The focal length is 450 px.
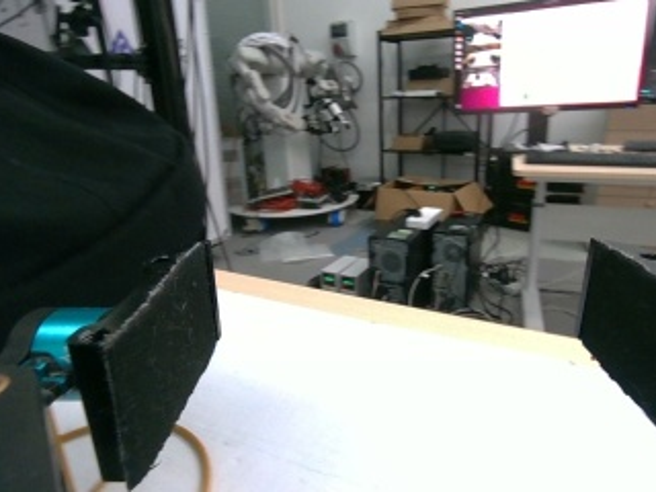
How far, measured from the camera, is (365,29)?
3.418 meters

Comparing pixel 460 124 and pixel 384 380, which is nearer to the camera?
pixel 384 380

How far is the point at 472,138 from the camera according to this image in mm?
2996

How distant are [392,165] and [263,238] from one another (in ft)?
4.229

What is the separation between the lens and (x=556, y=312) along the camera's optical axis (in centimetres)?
181.2

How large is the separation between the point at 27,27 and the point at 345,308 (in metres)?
1.870

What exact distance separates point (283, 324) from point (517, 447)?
27.2cm

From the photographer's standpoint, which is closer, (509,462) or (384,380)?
(509,462)

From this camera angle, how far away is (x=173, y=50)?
1.348 metres

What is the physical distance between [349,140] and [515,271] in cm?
192.8

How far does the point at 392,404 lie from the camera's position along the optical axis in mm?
366

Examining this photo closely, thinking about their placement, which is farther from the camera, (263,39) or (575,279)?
(263,39)

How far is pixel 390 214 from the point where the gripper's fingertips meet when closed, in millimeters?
2744

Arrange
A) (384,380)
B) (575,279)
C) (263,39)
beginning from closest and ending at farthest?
(384,380)
(575,279)
(263,39)

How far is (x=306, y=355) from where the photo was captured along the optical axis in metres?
0.444

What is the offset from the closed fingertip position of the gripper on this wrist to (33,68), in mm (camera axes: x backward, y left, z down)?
(-101, 151, -89)

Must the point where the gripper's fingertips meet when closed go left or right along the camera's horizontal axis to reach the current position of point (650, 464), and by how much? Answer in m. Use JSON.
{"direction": "right", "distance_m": 0.204}

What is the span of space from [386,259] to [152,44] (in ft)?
3.429

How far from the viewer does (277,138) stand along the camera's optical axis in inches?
123.87

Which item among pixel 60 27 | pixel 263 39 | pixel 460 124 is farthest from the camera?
pixel 460 124

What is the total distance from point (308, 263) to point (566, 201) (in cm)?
150.4

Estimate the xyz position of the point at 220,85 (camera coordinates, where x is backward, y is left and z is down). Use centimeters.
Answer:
(-313.0, 74.3, -111.8)

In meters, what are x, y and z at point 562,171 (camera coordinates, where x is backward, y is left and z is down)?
(-1.276, -0.694, -0.221)

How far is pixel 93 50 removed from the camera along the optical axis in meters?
1.214

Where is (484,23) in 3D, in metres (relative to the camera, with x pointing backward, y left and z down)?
(-1.575, -0.568, -0.805)

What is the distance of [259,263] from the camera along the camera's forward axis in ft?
8.349

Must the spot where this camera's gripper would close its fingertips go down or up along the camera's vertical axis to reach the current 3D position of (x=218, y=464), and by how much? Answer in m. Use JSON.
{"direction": "down", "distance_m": 0.148}
